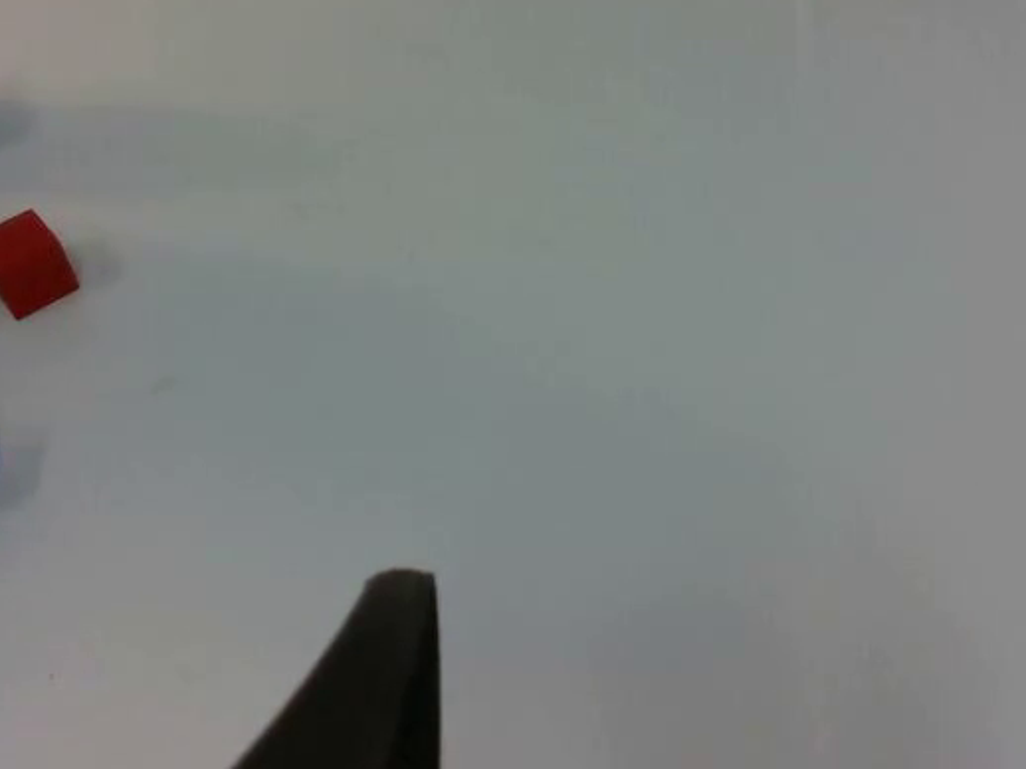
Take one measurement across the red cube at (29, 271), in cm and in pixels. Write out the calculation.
Physical size: about 3.8 cm
Opposite edges: (4, 221), (45, 304)
Size in the image = sqrt((45 - 4)^2 + (304 - 221)^2) = 93 px
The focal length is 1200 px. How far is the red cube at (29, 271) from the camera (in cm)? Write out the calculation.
Distance from the camera = focal length * physical size / size in the image = 1200 * 3.8 / 93 = 49.0 cm
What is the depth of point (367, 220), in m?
0.547
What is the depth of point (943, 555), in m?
0.427
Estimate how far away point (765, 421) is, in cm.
46.7
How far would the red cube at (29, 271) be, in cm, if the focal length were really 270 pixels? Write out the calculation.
Distance from the camera = focal length * physical size / size in the image = 270 * 3.8 / 93 = 11.0 cm
